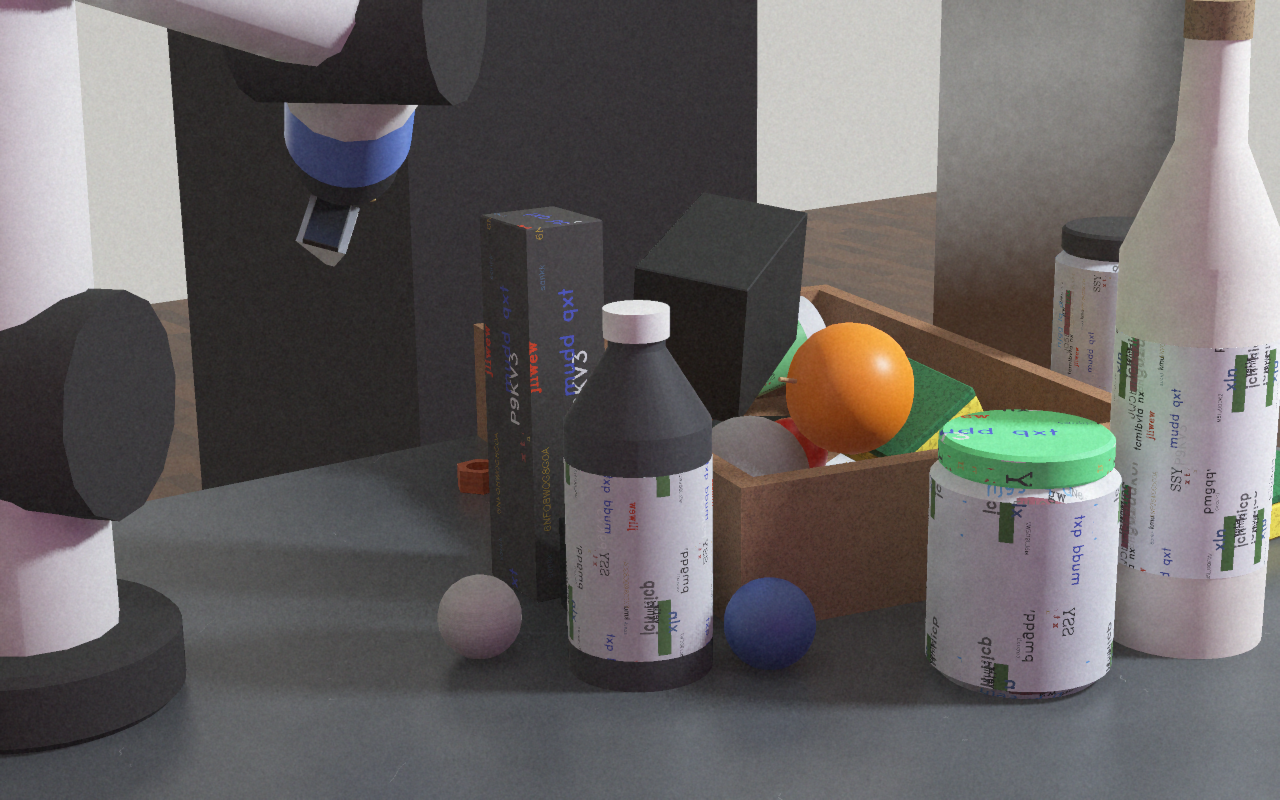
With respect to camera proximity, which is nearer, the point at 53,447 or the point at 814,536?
the point at 53,447

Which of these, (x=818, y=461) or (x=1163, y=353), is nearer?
(x=1163, y=353)

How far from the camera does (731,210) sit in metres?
1.20

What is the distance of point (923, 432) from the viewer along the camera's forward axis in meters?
1.07

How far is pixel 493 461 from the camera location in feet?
3.35

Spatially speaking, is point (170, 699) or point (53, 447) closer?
point (53, 447)

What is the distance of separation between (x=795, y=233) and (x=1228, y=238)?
353mm

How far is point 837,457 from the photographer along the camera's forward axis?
122.6 cm

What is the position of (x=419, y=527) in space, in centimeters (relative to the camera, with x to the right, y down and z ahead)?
(-12.5, 7.2, 112.1)

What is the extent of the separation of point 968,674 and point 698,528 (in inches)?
5.41

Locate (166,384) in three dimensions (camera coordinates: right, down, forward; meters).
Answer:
(-0.213, -0.007, 0.892)

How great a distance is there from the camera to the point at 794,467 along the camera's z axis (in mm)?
1062

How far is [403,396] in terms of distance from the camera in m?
2.24

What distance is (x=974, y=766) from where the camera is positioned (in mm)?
821

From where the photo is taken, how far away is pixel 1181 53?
9.204 ft

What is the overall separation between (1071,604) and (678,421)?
19.1cm

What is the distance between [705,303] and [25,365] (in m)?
0.43
